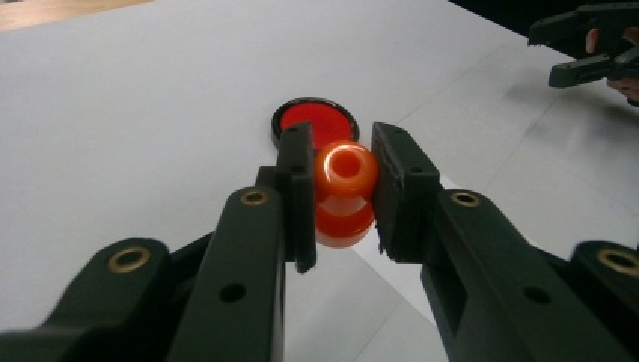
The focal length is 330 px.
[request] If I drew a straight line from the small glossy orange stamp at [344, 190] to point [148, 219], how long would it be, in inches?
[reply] Around 5.7 inches, point to point.
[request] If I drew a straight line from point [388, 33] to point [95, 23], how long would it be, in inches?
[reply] Around 12.3 inches, point to point.
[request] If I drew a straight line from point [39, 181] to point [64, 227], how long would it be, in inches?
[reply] Around 1.6 inches, point to point.
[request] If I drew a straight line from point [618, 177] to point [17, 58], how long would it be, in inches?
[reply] Around 20.7 inches, point to point.
